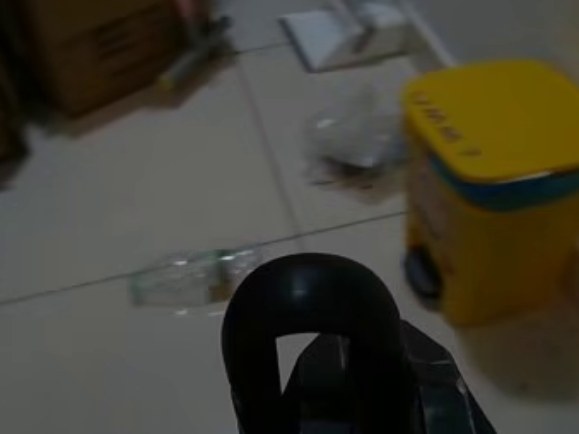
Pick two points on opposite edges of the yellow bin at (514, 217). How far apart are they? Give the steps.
Physical size ≈ 31.5 cm
Edge pixels: (513, 62), (516, 309)
Apparent size = √((516 - 513)² + (309 - 62)²) = 247 px
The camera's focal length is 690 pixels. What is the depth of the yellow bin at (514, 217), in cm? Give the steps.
Depth = focal length · physical size / apparent size = 690 · 31.5 / 247 = 88.0 cm
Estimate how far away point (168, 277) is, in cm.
97.0
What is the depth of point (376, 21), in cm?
125.6
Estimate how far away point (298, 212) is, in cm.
104.7
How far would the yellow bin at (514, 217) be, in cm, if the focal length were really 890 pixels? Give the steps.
Depth = focal length · physical size / apparent size = 890 · 31.5 / 247 = 113.5 cm
